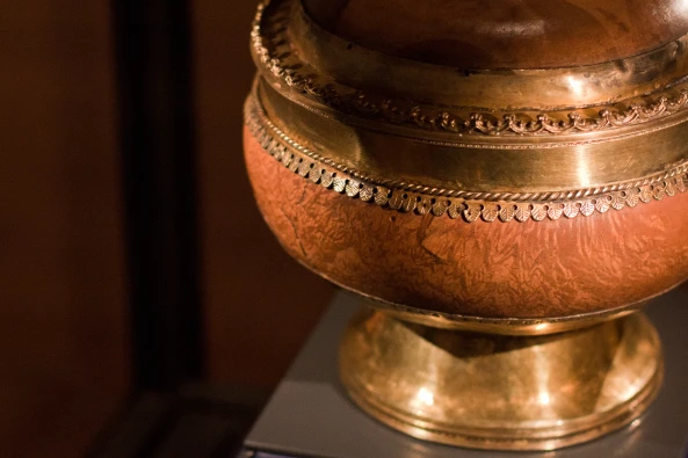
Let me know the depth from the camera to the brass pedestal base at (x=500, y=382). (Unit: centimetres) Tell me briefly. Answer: Close to 72.0 centimetres.
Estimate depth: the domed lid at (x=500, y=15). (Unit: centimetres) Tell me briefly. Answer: Depth: 63.8 centimetres.
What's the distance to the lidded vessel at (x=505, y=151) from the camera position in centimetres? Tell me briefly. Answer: Estimated at 63.2 centimetres.
